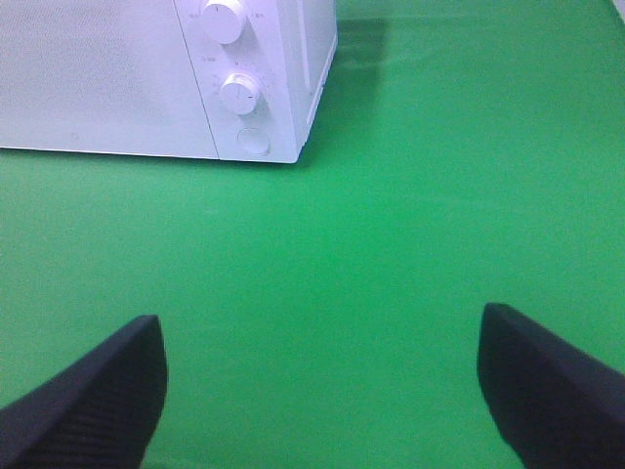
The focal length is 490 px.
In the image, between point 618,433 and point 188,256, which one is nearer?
point 618,433

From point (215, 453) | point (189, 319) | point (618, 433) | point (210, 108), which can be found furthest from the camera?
point (210, 108)

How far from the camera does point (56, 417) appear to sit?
7.1 cm

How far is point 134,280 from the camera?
1.483ft

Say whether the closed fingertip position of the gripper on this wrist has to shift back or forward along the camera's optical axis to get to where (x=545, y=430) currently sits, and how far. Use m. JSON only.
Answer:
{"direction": "back", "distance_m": 0.028}

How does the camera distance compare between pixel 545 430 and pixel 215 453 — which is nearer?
pixel 545 430

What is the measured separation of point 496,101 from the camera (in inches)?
24.88

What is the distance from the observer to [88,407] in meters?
0.082

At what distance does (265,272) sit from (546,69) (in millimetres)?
501

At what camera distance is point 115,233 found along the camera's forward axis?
1.631ft

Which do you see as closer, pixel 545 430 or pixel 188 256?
pixel 545 430

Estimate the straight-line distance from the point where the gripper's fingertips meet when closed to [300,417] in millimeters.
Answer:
262

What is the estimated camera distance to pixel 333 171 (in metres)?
0.548

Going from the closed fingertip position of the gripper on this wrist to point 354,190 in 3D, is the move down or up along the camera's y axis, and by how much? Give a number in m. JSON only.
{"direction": "up", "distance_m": 0.059}

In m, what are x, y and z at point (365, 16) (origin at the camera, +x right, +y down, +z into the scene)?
(0.090, -0.336, 0.826)

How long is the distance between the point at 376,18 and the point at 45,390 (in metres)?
0.839

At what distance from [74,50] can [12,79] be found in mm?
100

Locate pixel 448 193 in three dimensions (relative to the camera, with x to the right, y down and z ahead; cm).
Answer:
(14.4, -2.3, 51.5)

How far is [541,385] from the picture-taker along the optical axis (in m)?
0.095

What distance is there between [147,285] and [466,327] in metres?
0.281

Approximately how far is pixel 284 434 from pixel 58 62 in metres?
0.426

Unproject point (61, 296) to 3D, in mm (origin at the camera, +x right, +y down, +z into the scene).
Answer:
(-227, 73, 445)

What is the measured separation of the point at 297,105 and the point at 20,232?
31.5 centimetres

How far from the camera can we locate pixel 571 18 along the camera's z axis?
0.784 meters

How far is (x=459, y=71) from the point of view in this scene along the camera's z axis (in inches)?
27.09

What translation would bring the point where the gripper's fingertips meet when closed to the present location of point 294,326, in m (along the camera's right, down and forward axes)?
(-0.015, 0.062, 0.288)

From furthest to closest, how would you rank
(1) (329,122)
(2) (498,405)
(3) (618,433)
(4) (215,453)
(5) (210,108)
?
(1) (329,122), (5) (210,108), (4) (215,453), (2) (498,405), (3) (618,433)
